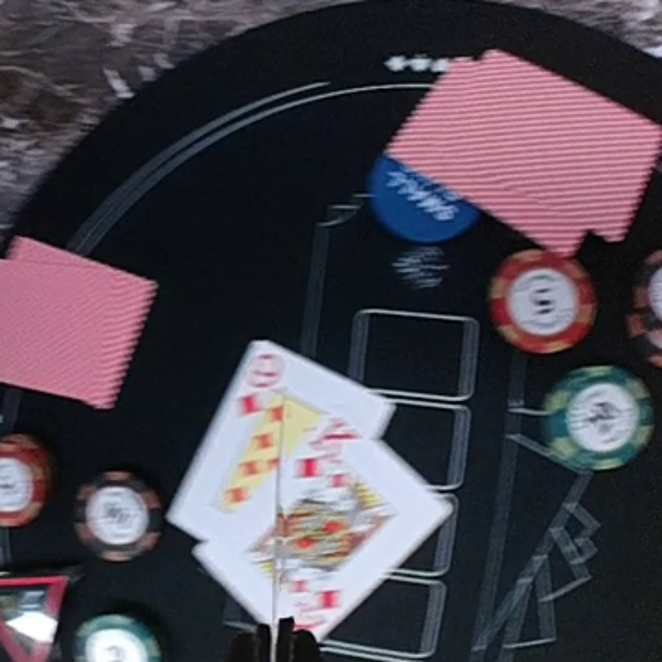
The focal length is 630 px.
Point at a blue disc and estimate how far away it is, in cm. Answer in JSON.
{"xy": [416, 206], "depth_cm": 25.4}
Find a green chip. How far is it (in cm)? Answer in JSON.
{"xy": [600, 418], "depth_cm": 21.8}
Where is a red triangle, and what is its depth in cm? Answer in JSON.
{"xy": [32, 596], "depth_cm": 26.9}
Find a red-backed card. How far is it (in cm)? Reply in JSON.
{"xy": [558, 160], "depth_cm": 24.0}
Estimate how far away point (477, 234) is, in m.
0.249
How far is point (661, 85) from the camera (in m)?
0.233
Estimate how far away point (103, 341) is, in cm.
28.8
